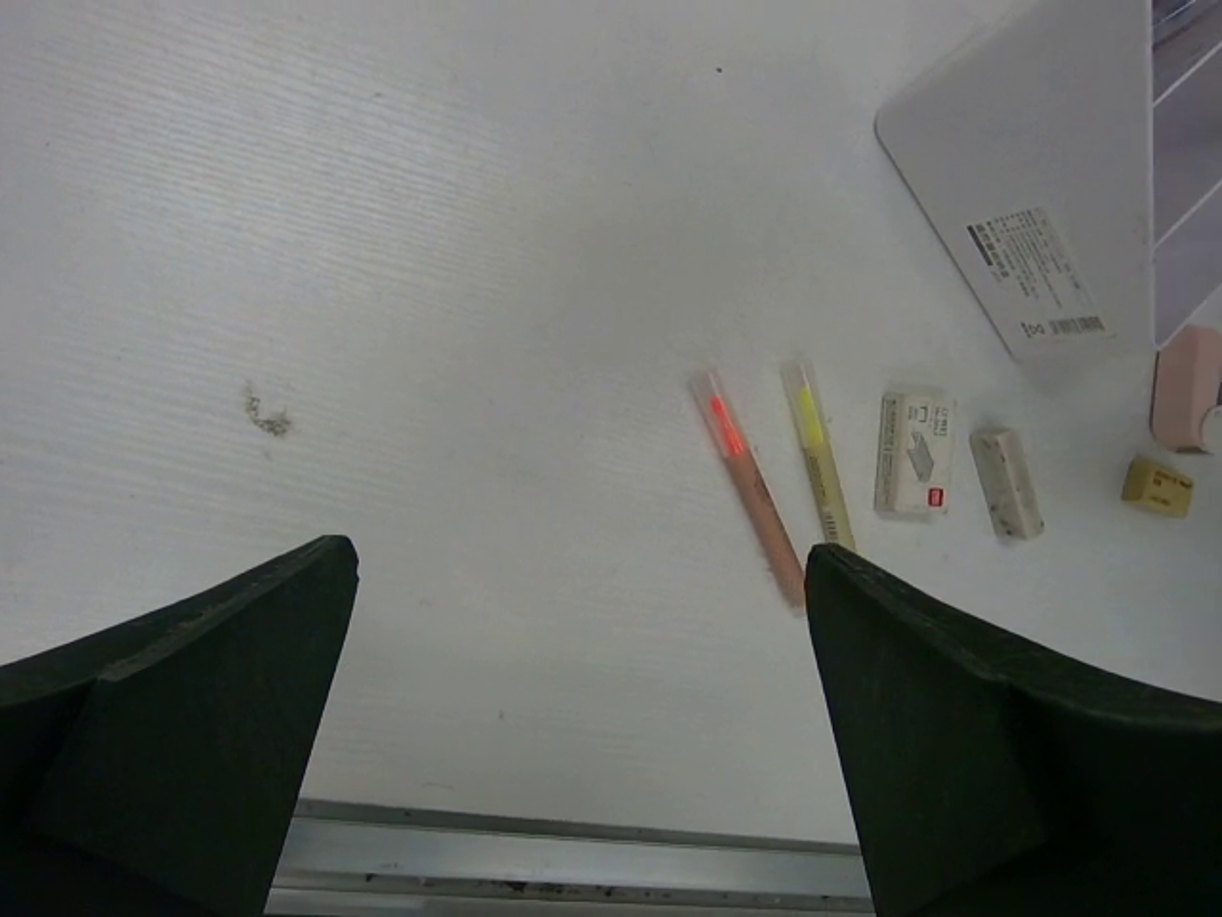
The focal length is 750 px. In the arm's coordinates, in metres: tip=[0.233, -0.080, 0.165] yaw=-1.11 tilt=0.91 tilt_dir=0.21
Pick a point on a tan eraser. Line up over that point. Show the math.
Tan eraser: at (1159, 484)
Where the gripper would land: (469, 508)
Gap right in the picture ≈ 0.351 m
Gap up in the picture ≈ 0.010 m
Picture right, in the arm's axes = (cos(yaw), sin(yaw)) = (cos(-1.11), sin(-1.11)) = (0.445, -0.896)
Picture up, in the arm's axes = (-sin(yaw), cos(yaw)) = (0.896, 0.445)
Move = gap right × picture right + gap up × picture up = 0.351 × (0.445, -0.896) + 0.010 × (0.896, 0.445) = (0.165, -0.310) m
Goal = tip + move = (0.233, -0.080) + (0.165, -0.310) = (0.398, -0.390) m
Distance to move = √(0.165² + (-0.310)²) = 0.351 m
Lined up before moving (within 0.02 m)? 0.351 ≥ 0.02, so no
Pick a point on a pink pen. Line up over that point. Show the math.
Pink pen: at (749, 488)
Where the gripper would land: (469, 508)
Gap right in the picture ≈ 0.119 m
Gap up in the picture ≈ 0.008 m
Picture right, in the arm's axes = (cos(yaw), sin(yaw)) = (cos(-1.11), sin(-1.11)) = (0.445, -0.896)
Picture up, in the arm's axes = (-sin(yaw), cos(yaw)) = (0.896, 0.445)
Move = gap right × picture right + gap up × picture up = 0.119 × (0.445, -0.896) + 0.008 × (0.896, 0.445) = (0.060, -0.103) m
Goal = tip + move = (0.233, -0.080) + (0.060, -0.103) = (0.293, -0.183) m
Distance to move = √(0.060² + (-0.103)²) = 0.119 m
Lined up before moving (within 0.02 m)? 0.119 ≥ 0.02, so no
